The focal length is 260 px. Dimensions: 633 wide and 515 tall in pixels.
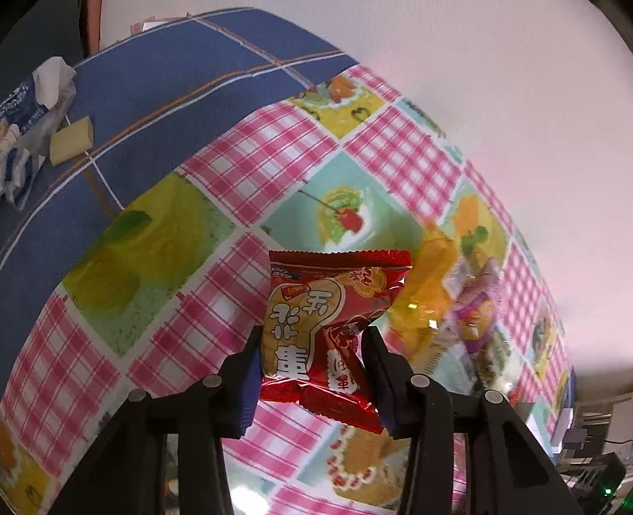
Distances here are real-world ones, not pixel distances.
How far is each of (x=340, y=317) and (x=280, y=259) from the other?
47 mm

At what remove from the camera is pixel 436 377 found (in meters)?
0.15

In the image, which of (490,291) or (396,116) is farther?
(396,116)

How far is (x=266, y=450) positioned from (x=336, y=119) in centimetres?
27.6

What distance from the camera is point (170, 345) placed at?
0.397ft

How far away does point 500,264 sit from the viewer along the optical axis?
262 millimetres

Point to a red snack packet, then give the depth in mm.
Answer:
(326, 327), 90 mm

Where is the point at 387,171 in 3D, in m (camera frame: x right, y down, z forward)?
(0.067, -0.082, 0.229)

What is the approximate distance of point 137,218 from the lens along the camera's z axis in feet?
0.43

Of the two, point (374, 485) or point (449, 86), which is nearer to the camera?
point (374, 485)

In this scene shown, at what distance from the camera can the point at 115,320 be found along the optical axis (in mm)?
110

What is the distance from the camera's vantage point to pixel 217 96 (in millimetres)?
184

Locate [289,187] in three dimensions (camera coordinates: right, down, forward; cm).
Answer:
(-1.9, -5.0, 18.1)

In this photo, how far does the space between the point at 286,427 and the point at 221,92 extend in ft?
0.88

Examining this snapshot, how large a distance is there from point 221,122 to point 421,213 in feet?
0.64

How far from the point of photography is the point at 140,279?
0.12 metres

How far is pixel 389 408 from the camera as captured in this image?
67 mm

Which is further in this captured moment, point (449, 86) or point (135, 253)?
point (449, 86)
